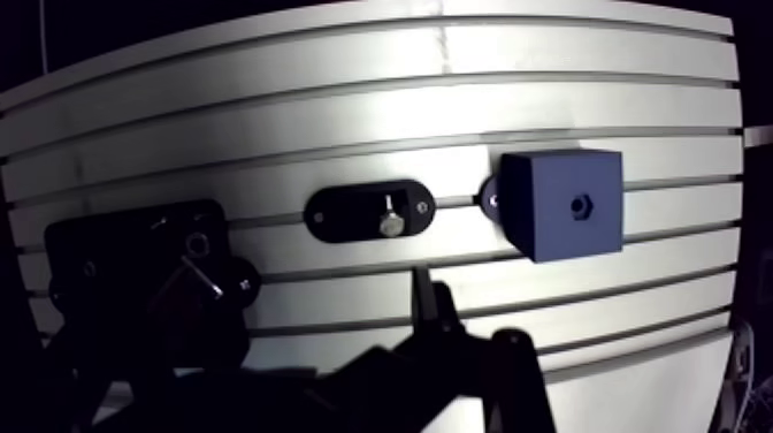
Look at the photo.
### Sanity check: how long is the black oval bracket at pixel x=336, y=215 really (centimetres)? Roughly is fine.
10 cm.

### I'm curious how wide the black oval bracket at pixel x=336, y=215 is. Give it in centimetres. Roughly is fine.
4 cm.

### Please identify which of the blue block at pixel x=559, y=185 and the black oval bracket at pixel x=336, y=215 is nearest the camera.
The blue block.

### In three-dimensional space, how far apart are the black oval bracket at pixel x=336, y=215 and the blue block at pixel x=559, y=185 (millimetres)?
169 mm.

